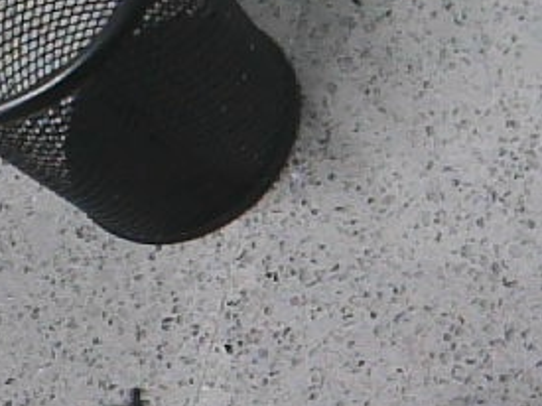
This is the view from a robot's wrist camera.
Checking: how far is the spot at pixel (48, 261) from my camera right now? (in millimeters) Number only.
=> 321
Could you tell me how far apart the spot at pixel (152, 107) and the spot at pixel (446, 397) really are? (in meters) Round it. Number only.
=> 0.11
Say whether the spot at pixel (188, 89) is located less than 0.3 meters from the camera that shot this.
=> yes
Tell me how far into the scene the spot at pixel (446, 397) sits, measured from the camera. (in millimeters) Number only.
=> 257
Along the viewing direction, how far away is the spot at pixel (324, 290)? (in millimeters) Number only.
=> 281
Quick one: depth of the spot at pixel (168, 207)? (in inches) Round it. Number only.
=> 11
